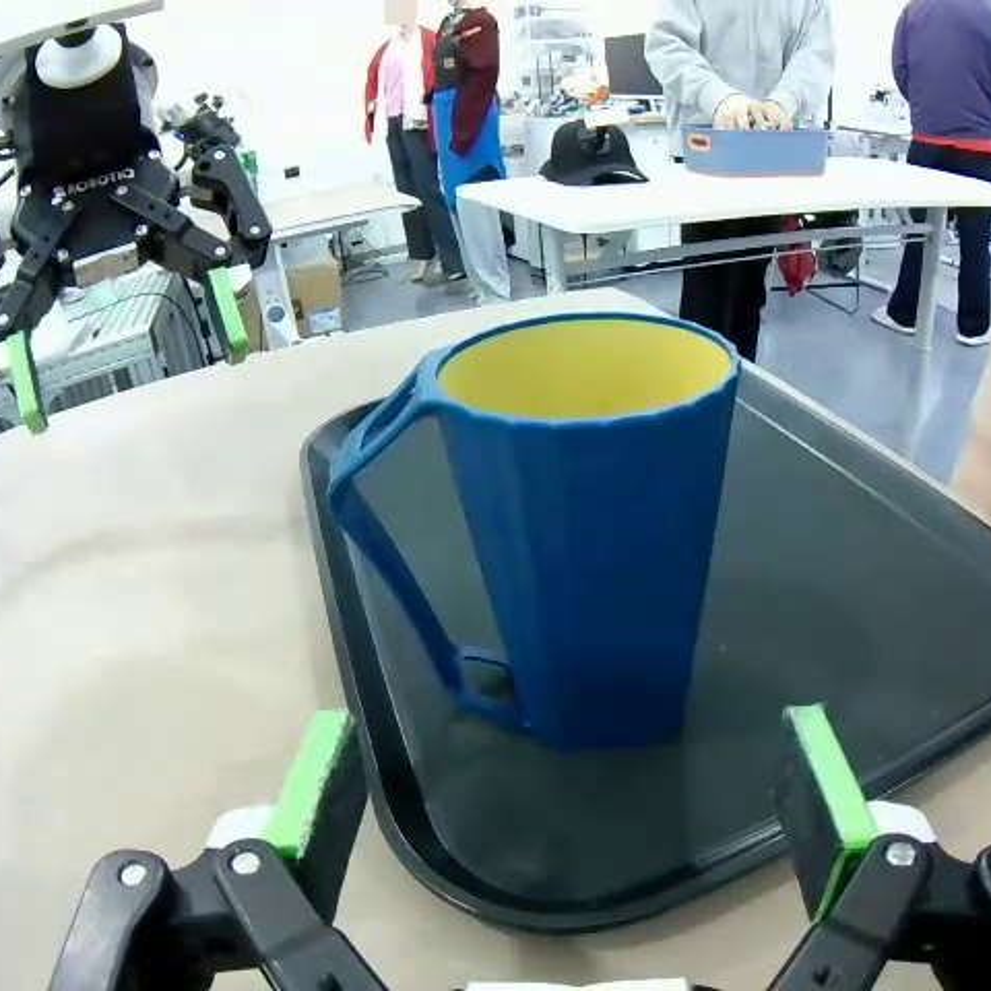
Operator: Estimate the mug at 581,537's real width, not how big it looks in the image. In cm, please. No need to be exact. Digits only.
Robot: 10
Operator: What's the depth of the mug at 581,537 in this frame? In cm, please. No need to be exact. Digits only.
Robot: 17
